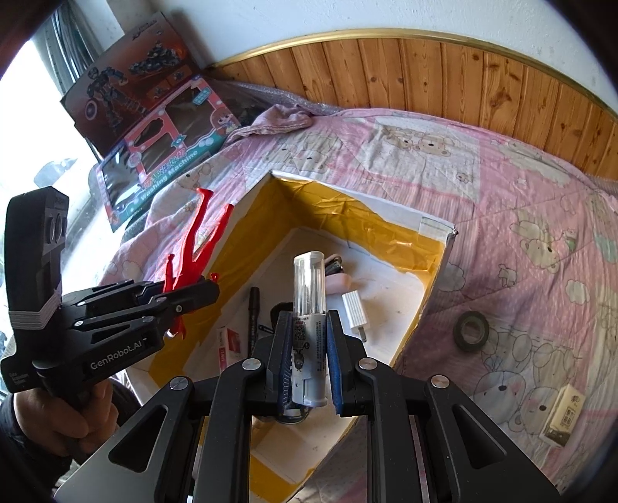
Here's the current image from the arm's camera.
If I'm looking through this camera, how far away is the spot at pixel (233, 331)? Report lengths in centimeters.
~31.4 cm
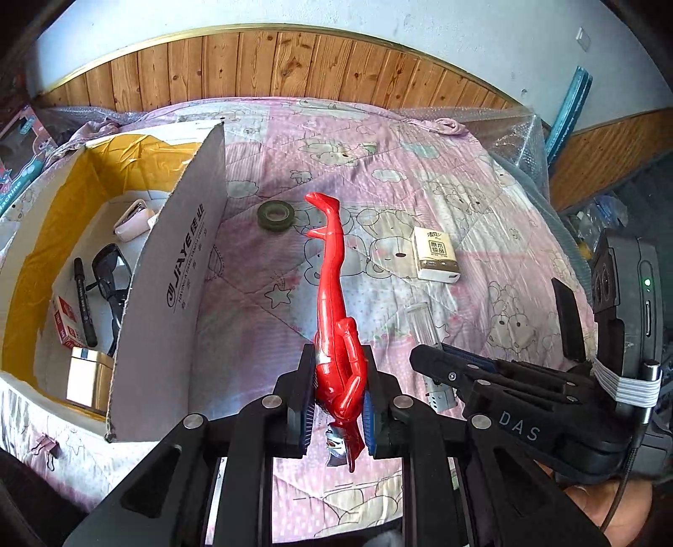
If I'm looking through this camera, how far away is the spot at pixel (145, 367)? Report lengths in centimeters.
~11.7 cm
